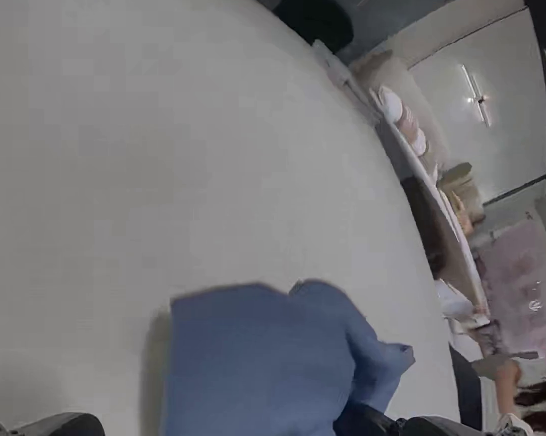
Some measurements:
Operator: depth of the point at column 498, row 307
A) 484.1 cm
B) 1033.9 cm
Robot: A
Operator: Which is closer to where the photo was taken from, the point at column 488, row 264 or the point at column 277, row 263?
A) the point at column 488, row 264
B) the point at column 277, row 263
Robot: B
Operator: Give the depth of the point at column 345, row 60 relative to the camera.
A) 273.7 cm
B) 600.0 cm
C) 124.9 cm
D) 57.0 cm
Robot: A
Operator: Please tell me the depth of the point at column 139, row 380 as seen from the camera.
A) 2.3 cm
B) 10.8 cm
C) 5.0 cm
D) 23.2 cm
Robot: B
